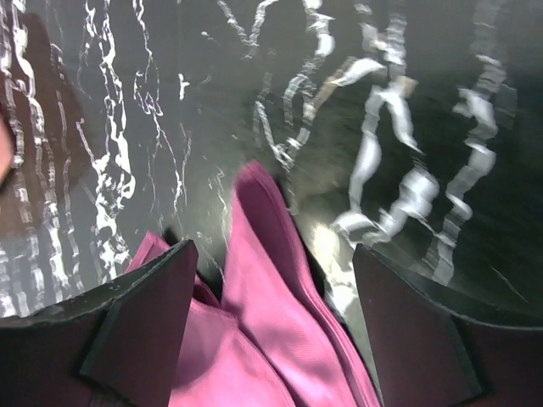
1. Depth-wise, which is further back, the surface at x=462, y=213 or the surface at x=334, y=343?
the surface at x=334, y=343
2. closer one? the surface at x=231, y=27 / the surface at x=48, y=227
the surface at x=231, y=27
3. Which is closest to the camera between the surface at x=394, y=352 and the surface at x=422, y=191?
the surface at x=394, y=352
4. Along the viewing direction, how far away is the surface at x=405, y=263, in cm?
16.3 cm
